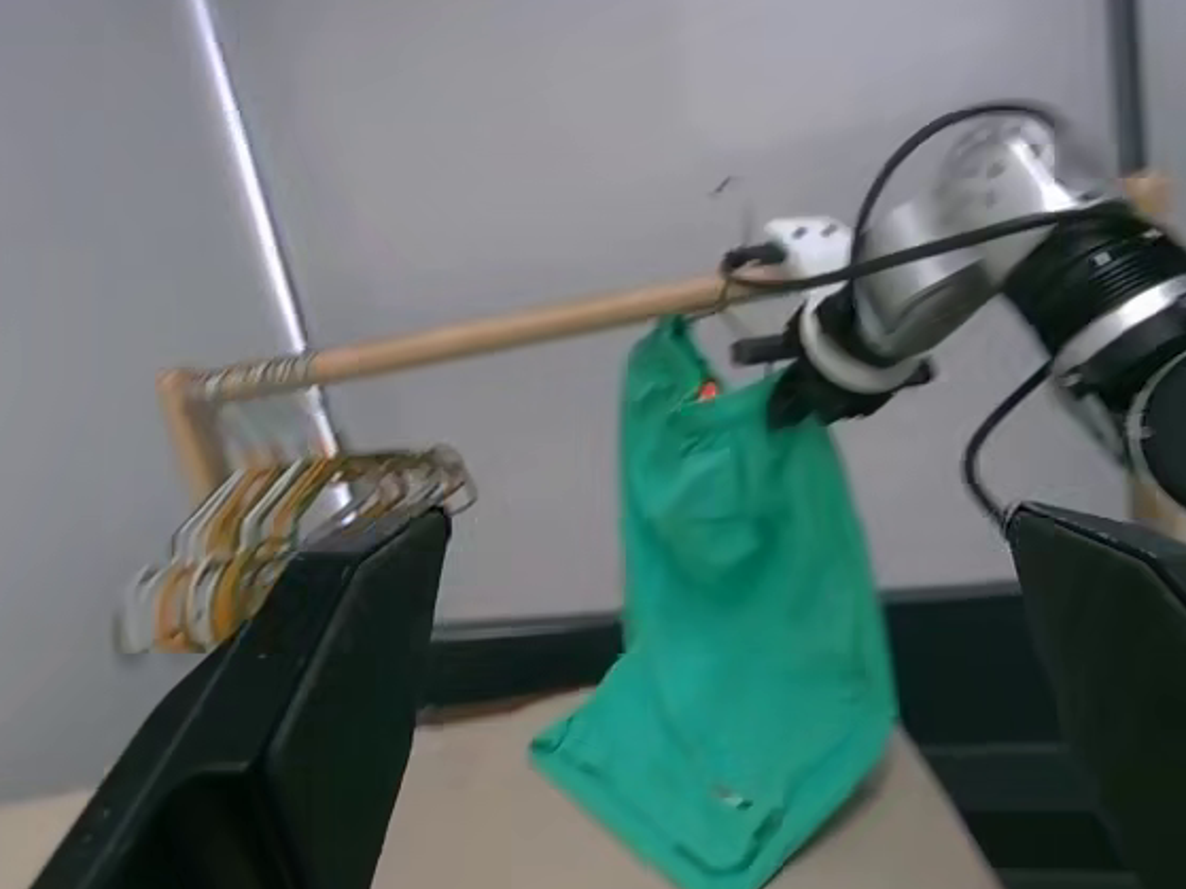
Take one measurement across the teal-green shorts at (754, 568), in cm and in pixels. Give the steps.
Physical size ≈ 29.8 cm
Edge pixels: (676, 883), (806, 363)
Size in pixels = √((806 - 676)² + (883 - 363)²) = 536 px
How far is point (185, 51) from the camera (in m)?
1.076
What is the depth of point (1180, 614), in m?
0.071
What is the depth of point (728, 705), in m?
0.565
